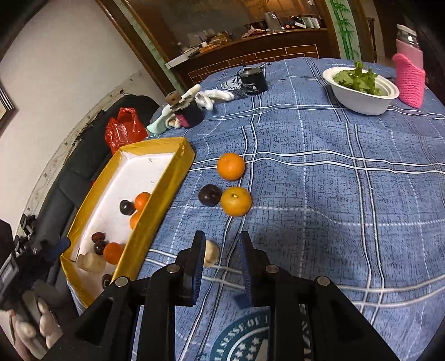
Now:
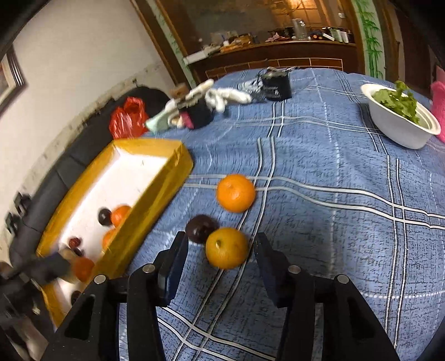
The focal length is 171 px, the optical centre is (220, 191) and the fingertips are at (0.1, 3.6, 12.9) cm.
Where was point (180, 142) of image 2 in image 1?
[183, 137]
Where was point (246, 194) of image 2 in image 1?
[239, 166]
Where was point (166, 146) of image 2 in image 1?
[171, 142]
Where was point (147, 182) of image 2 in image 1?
[160, 172]
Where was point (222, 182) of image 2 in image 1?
[220, 158]
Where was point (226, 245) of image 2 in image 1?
[236, 195]
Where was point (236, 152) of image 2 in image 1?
[227, 139]
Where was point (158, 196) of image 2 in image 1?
[172, 181]
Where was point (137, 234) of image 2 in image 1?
[159, 212]
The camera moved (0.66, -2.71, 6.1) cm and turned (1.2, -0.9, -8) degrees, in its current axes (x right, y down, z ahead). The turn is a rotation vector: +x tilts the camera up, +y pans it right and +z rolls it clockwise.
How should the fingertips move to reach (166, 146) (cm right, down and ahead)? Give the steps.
Same point in image 1: (171, 142)
Lens distortion: small
Corrected for the turn = (171, 142) rotated by (-1.2, 0.9, 8) degrees = (181, 140)
Disparity in x = 181 − 166 = 15 px
Pixels from centre = 181 − 220 = -39 px
Depth = (focal length × move right − pixels from centre × move ahead) ÷ disparity = (171 × 0.66 − (-39) × 6.1) ÷ 15 = (112.86 − (-237.9)) ÷ 15 = 350.76 ÷ 15 = 23.4 cm
Right of the camera ≈ -7.8 cm
Down from the camera ≈ -6.5 cm
From the fingertips = (right, down, depth) − fingertips = (-7.8, -6.5, 23.4) − (0.1, 3.6, 12.9) = (-7.9, -10.1, 10.5) cm
Between the fingers? no
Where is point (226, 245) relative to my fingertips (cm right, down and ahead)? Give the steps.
Same point in image 1: (236, 195)
Lens distortion: small
Corrected for the turn = (236, 195) rotated by (-1.2, 0.9, 8) degrees = (238, 201)
Disparity in y = 201 − 245 = -44 px
Pixels from centre = 201 − 191 = 10 px
Depth = (focal length × move down − pixels from centre × move ahead) ÷ disparity = (171 × (-2.71) − 10 × 6.1) ÷ (-44) = (-463.41 − 61) ÷ (-44) = -524.41 ÷ (-44) = 11.9 cm
Right of the camera = (x − centre x) × depth ÷ focal length = (226 − 220) × 11.9 ÷ 171 = 0.4 cm
Down from the camera = (y − centre y) × depth ÷ focal length = (245 − 191) × 11.9 ÷ 171 = 3.8 cm
From the fingertips = (right, down, depth) − fingertips = (0.4, 3.8, 11.9) − (0.1, 3.6, 12.9) = (0.3, 0.2, -1.0) cm
Between the fingers? yes
